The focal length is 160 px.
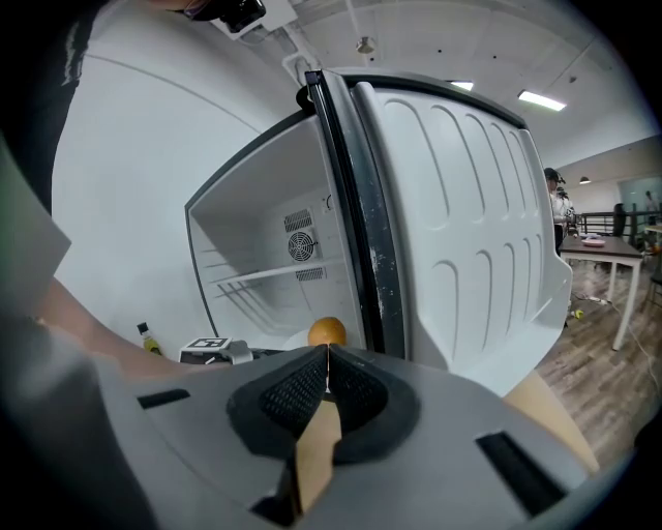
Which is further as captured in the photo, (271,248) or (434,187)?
(271,248)

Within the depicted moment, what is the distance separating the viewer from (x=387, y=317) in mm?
115

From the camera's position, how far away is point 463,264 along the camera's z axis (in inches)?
5.05

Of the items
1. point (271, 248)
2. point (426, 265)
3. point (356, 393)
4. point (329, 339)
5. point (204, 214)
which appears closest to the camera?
point (356, 393)

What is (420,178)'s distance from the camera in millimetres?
118

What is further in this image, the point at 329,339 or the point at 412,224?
the point at 329,339

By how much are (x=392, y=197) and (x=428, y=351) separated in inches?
4.76

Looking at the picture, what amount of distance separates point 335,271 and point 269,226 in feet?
0.78

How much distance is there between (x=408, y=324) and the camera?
0.379 ft

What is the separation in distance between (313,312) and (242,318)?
199 millimetres

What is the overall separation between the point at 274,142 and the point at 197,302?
0.63m

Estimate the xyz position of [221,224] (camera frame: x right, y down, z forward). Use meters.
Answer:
(-0.288, -0.108, 0.354)

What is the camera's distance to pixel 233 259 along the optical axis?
0.38m

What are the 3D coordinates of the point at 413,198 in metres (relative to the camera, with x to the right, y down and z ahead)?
(0.070, -0.058, 0.120)

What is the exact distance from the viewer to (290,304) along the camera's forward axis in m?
0.46

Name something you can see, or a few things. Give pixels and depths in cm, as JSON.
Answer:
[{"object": "orange", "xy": [327, 332], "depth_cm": 25.1}]

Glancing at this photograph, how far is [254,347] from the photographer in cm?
37.6

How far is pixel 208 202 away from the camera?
27.0cm
